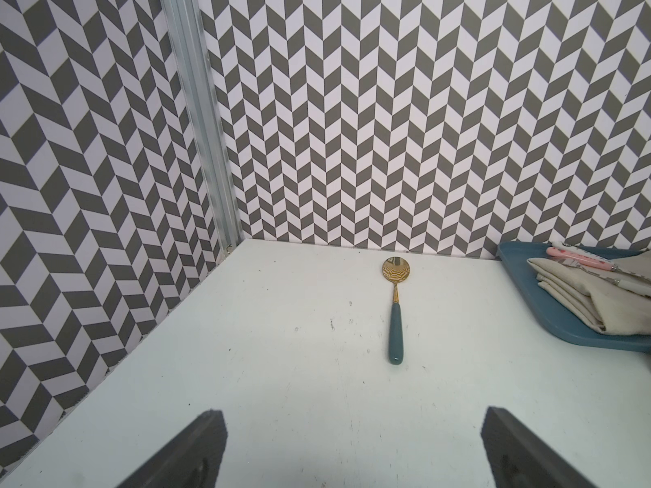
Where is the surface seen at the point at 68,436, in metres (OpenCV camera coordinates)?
(-0.213, 0.149, 0.229)

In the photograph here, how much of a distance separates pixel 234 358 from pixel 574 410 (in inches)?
12.60

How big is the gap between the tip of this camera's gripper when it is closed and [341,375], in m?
0.182

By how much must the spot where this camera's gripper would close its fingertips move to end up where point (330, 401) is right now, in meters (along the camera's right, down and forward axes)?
(0.000, 0.078, 0.147)

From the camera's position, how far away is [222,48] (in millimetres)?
415

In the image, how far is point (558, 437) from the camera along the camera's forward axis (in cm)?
20.1

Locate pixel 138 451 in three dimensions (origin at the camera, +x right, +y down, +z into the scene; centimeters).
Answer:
(-14.8, 15.4, 21.5)

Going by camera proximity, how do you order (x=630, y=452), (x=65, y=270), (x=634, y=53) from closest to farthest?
(x=630, y=452) → (x=65, y=270) → (x=634, y=53)

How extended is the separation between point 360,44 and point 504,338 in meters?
0.388

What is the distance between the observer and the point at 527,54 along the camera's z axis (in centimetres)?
34.4

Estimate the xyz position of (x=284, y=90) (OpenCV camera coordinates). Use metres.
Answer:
(-0.059, -0.212, 0.420)

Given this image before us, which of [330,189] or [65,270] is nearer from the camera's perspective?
[65,270]

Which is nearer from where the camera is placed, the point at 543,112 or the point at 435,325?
the point at 435,325

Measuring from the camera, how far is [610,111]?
0.350 metres

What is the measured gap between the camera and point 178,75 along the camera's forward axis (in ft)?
1.289

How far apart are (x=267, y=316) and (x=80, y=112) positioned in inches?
10.36

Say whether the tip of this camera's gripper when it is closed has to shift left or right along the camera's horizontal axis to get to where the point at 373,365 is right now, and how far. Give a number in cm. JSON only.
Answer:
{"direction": "right", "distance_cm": 4.5}

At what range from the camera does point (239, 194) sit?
50.1 cm

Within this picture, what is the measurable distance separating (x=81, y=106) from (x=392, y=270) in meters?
0.382

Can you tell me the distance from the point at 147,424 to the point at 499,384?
0.318m

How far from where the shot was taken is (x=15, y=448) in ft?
0.804

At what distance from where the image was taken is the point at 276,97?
0.427 m

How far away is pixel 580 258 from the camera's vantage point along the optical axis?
38.9 cm

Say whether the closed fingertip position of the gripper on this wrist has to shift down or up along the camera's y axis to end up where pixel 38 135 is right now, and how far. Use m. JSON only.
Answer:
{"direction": "up", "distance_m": 0.140}

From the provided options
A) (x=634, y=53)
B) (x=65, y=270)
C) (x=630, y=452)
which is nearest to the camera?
(x=630, y=452)

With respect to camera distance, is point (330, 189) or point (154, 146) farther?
point (330, 189)

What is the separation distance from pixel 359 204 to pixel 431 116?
161mm
